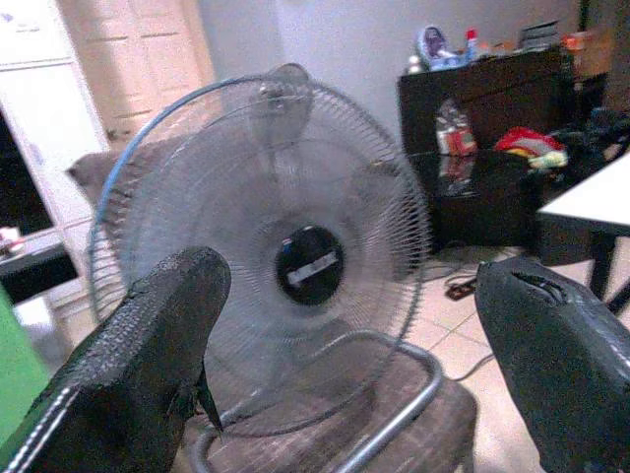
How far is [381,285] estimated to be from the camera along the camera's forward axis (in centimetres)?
51.2

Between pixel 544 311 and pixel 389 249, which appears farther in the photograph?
pixel 389 249

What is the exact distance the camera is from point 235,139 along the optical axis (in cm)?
40.8

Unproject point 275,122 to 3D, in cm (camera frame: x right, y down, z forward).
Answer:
(-4.6, -12.3, 42.3)

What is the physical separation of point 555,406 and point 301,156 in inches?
15.19

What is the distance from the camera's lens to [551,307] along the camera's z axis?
0.071 m

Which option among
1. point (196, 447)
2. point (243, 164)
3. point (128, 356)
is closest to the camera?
point (128, 356)

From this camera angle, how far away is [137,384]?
0.060m

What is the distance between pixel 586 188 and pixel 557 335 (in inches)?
25.56

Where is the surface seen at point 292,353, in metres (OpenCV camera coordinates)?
(-0.030, 0.134, 0.471)

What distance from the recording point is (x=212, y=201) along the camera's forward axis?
394 millimetres

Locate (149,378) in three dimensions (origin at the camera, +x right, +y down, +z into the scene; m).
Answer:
(-0.027, 0.022, 0.063)

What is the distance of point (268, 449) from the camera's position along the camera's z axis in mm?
585

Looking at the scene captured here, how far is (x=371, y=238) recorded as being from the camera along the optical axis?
48.3 cm

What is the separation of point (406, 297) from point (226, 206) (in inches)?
10.77

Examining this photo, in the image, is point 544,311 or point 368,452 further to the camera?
point 368,452

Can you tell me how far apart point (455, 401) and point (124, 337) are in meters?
0.610

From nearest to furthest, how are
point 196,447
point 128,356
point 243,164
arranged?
point 128,356 < point 243,164 < point 196,447

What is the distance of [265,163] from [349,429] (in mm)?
406

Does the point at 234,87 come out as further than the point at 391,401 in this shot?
No

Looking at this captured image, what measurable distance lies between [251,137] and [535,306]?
375mm

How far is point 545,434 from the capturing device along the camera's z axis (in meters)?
0.070

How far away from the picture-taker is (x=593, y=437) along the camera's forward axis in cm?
6.1
